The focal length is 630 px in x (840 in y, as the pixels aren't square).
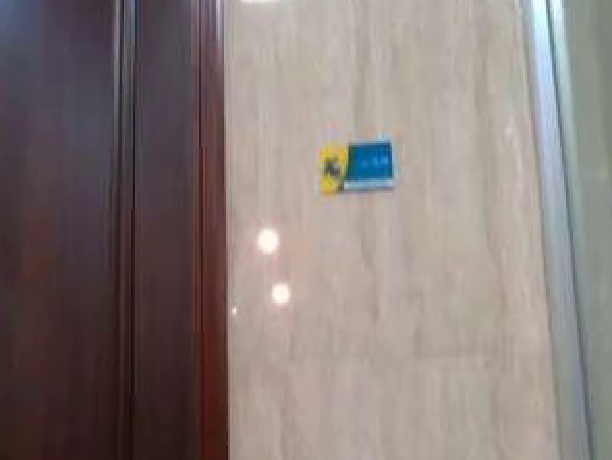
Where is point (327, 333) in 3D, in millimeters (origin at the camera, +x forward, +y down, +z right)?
(1013, 125, 32)

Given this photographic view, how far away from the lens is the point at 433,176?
107.2 centimetres

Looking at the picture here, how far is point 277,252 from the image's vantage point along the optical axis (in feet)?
3.416

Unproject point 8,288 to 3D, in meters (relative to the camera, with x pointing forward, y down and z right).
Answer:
(1.119, 0.081, -0.559)

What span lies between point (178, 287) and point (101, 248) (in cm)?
16.1

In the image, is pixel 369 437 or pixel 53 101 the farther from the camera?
pixel 53 101

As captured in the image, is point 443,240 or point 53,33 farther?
point 53,33

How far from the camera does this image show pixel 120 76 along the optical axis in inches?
47.72

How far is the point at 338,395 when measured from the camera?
0.991 m

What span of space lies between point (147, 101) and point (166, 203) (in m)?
0.161

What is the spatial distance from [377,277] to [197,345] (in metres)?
0.301

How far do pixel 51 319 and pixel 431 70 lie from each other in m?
0.750

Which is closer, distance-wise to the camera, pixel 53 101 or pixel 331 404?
pixel 331 404

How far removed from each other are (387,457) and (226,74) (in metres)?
0.552

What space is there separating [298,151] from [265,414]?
335mm

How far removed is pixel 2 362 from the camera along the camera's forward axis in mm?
1089

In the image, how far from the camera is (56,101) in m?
1.203

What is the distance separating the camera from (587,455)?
0.952 meters

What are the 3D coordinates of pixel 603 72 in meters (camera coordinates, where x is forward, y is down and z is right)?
(0.952, -0.161, 0.411)

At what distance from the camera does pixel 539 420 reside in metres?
0.990

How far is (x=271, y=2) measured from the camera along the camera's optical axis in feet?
3.727
